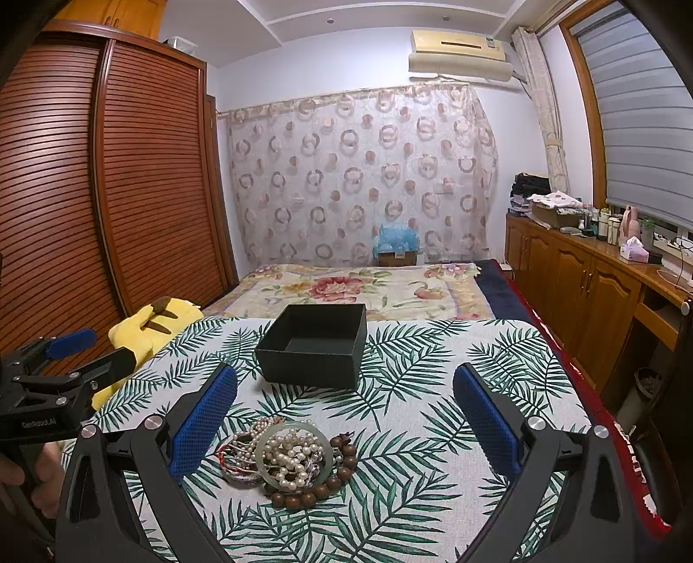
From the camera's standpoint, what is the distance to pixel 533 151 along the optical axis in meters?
1.629

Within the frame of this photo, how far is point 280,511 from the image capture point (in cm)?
17.4

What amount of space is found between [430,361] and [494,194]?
2.142 m

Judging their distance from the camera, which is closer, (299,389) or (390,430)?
(390,430)

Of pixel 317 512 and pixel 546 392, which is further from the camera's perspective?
pixel 546 392

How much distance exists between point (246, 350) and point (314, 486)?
11.03 inches

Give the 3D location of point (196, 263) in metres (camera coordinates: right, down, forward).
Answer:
(-0.761, -0.147, 1.215)

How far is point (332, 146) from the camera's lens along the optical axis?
196.2 cm

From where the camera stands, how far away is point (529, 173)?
1.721 m

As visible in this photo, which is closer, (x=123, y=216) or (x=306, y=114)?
(x=123, y=216)

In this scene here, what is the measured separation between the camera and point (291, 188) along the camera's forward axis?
213.8 centimetres

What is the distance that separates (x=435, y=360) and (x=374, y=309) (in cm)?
78.3

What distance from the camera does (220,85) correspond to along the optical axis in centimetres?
178.5

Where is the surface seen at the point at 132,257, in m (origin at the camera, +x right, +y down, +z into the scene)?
(-0.829, -0.137, 0.788)

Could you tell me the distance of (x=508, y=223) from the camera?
1.931m

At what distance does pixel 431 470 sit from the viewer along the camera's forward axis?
202 mm

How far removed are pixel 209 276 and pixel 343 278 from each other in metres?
0.742

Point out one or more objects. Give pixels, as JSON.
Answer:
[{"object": "pale jade bangle", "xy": [295, 455]}]
